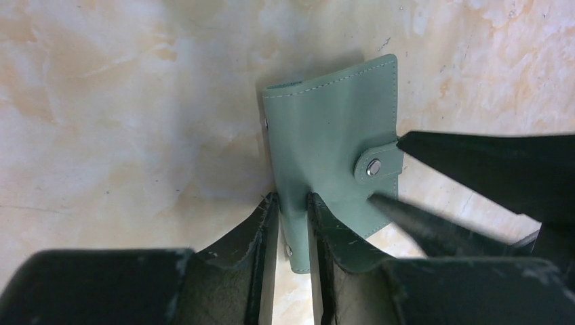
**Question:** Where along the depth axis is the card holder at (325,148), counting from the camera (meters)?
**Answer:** 0.143

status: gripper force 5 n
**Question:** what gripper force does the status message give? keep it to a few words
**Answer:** 5 n

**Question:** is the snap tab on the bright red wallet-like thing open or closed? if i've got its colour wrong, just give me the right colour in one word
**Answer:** green

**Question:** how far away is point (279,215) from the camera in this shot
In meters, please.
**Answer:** 0.154

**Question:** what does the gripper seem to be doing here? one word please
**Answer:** grasping

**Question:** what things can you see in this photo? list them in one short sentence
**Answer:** there's a wallet-like case with a snap tab, some black gripper fingers and a marbled surface.

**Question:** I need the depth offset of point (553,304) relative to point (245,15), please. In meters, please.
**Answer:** -0.086

